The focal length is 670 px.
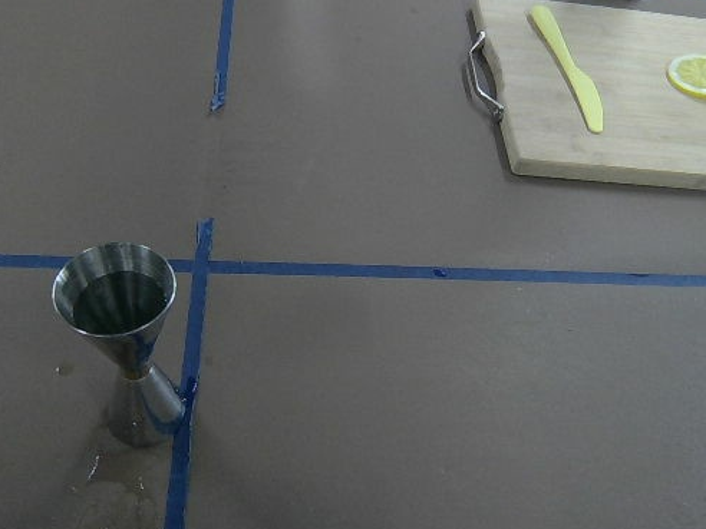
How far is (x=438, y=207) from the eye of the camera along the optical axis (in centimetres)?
48.9

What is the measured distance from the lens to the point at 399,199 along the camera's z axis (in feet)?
1.604

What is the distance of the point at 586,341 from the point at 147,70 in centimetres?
39.5

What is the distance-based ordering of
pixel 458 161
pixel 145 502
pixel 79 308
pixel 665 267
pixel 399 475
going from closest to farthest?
pixel 79 308 → pixel 145 502 → pixel 399 475 → pixel 665 267 → pixel 458 161

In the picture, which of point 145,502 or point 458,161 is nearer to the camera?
point 145,502

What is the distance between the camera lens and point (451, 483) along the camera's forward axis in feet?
1.181

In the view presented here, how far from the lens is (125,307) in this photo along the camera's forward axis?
304 mm

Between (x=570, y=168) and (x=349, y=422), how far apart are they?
27.3 centimetres

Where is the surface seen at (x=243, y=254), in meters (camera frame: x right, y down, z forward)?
(-0.072, -0.007, 0.439)

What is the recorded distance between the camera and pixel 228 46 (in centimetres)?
57.6

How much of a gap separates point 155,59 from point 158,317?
0.347 meters

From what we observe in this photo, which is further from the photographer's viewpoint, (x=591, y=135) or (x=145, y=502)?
(x=591, y=135)

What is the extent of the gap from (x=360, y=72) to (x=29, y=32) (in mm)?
276

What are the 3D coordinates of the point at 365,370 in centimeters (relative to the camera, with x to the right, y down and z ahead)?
(0.7, 6.3, 39.7)

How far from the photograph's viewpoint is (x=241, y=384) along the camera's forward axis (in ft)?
1.251

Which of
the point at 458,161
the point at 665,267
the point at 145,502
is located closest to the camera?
the point at 145,502

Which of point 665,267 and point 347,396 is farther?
point 665,267

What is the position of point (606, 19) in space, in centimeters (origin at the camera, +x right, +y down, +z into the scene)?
(24.9, -24.1, 65.2)

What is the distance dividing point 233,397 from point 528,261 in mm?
225

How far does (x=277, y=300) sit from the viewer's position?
421mm

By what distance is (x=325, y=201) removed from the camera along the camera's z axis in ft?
1.570

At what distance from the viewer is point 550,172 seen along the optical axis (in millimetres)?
516

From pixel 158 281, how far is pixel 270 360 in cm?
11.7
